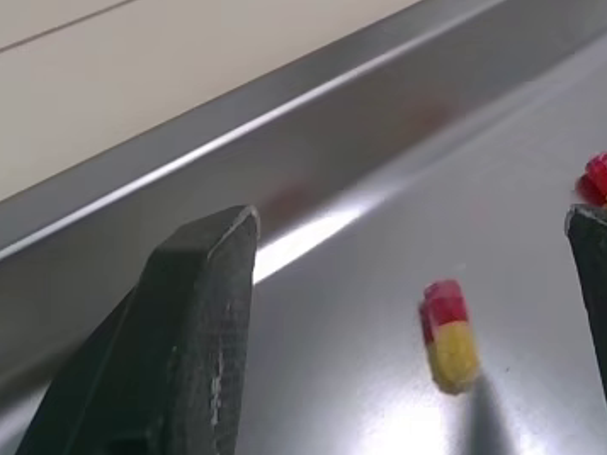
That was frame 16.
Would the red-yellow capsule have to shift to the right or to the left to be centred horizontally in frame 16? left
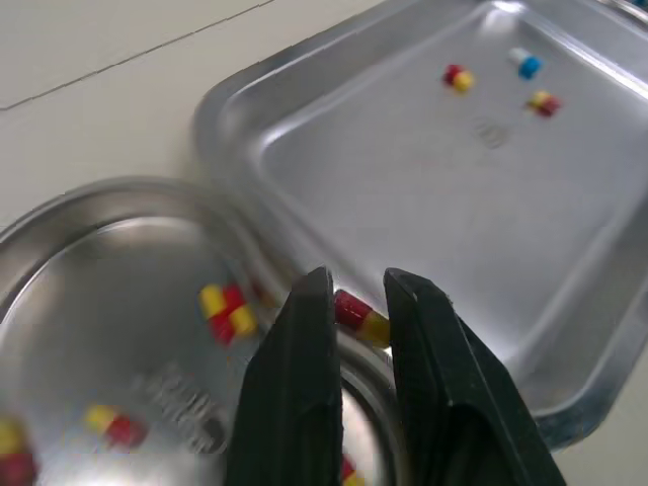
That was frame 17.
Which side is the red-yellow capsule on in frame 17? left
